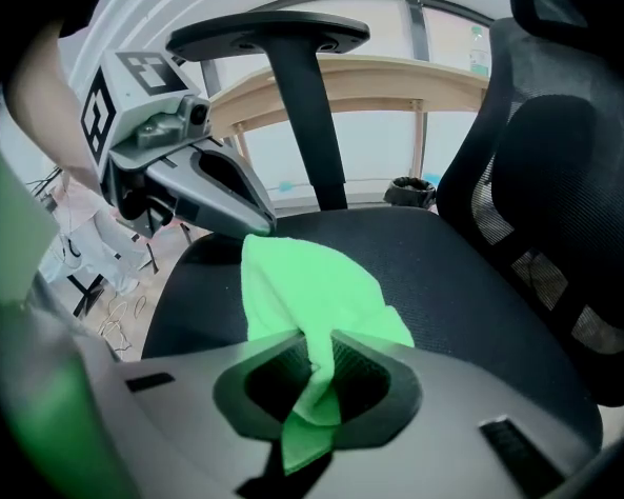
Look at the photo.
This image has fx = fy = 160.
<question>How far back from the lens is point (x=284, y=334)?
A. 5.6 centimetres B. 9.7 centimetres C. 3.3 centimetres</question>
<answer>B. 9.7 centimetres</answer>
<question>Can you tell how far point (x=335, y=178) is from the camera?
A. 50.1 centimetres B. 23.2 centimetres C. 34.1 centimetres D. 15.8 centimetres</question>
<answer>B. 23.2 centimetres</answer>
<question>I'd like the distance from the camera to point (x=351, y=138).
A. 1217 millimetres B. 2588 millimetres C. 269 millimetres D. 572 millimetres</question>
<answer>A. 1217 millimetres</answer>
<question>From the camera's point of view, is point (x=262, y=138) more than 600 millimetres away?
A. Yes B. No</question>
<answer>A. Yes</answer>
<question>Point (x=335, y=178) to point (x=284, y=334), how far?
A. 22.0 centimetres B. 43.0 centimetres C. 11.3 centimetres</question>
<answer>A. 22.0 centimetres</answer>
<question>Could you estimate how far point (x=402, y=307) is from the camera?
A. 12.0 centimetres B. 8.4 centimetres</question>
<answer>A. 12.0 centimetres</answer>
